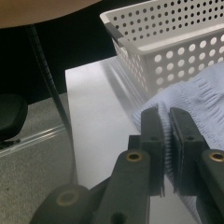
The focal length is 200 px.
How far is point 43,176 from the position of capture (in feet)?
4.02

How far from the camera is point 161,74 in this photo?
242 millimetres

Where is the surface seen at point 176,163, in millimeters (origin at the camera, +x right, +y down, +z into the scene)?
(27, 21, 80)

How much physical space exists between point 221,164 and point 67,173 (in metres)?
1.22

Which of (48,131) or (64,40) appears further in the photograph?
(48,131)

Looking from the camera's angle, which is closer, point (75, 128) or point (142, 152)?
point (142, 152)

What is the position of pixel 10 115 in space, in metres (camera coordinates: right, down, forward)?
(-0.125, 0.004, 0.279)

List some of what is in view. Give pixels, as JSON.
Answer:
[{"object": "ribbed hem", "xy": [208, 105]}]

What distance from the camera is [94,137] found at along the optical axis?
10.24 inches

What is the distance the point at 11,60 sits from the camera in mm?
1433

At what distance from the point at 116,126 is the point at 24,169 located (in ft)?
3.99

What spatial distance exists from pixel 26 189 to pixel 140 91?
1110mm

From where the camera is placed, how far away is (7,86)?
153.7cm

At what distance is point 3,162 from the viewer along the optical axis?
4.652ft

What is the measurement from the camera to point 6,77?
1500 millimetres

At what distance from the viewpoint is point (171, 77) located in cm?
24.8

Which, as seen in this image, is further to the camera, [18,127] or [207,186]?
[18,127]

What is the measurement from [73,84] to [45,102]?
1.54m
